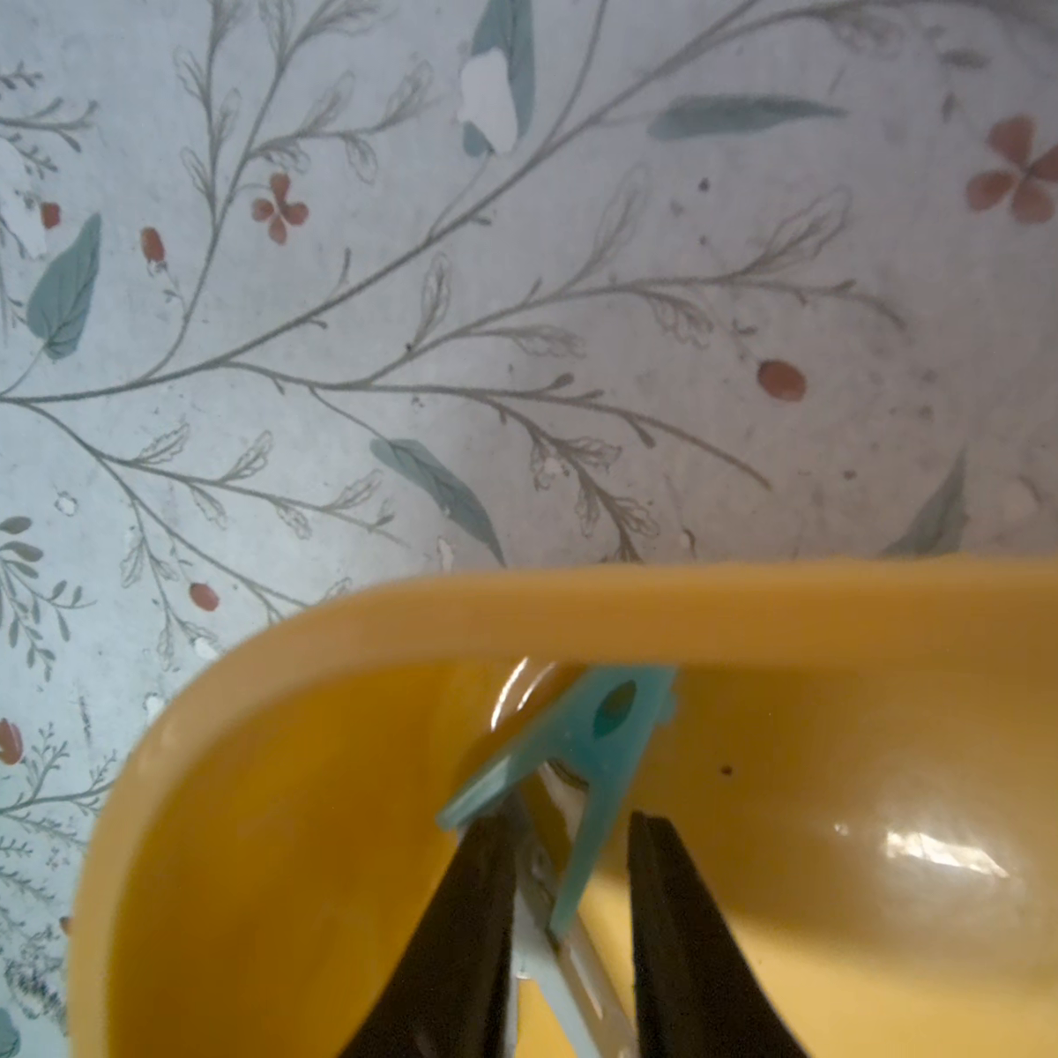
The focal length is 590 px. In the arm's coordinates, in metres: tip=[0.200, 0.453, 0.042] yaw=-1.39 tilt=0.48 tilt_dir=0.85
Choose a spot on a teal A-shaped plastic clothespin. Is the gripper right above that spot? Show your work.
Teal A-shaped plastic clothespin: pixel (610, 724)
Spot straight below the gripper: (583, 833)
Gap right in the picture ≈ 0.005 m
Gap up in the picture ≈ 0.019 m
Picture right, in the arm's axes = (cos(yaw), sin(yaw)) = (cos(-1.39), sin(-1.39)) = (0.180, -0.984)
Picture up, in the arm's axes = (-sin(yaw), cos(yaw)) = (0.984, 0.180)
Move = gap right * picture right + gap up * picture up = 0.005 * (0.180, -0.984) + 0.019 * (0.984, 0.180) = (0.020, -0.002) m
New position = tip + move = (0.200, 0.453) + (0.020, -0.002) = (0.220, 0.451) m
Length of the move = sqrt(0.020^2 + (-0.002)^2) = 0.02010 m
Lined up (within 0.02 m)? 0.02010 >= 0.02, so no
